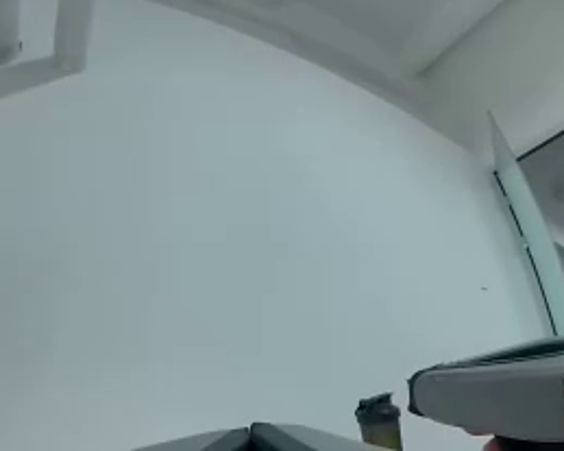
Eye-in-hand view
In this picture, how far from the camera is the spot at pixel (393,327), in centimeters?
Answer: 96.1 cm
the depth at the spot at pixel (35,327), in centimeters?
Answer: 46.8 cm
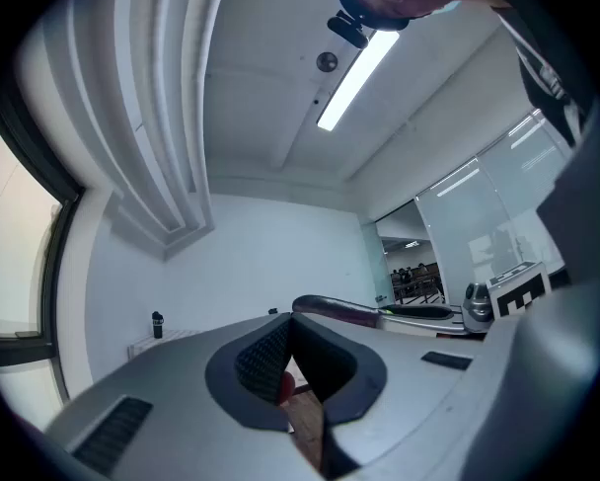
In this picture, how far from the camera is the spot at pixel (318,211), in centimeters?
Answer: 209.2 cm
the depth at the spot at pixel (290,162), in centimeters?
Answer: 223.7 cm
